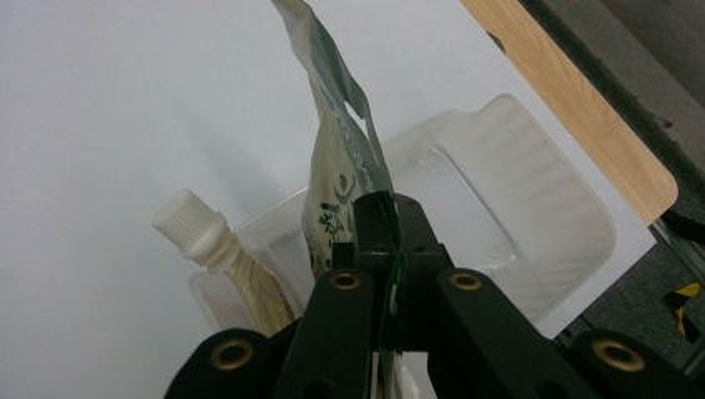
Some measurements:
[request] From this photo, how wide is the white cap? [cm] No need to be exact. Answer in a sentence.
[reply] I'd say 2 cm.
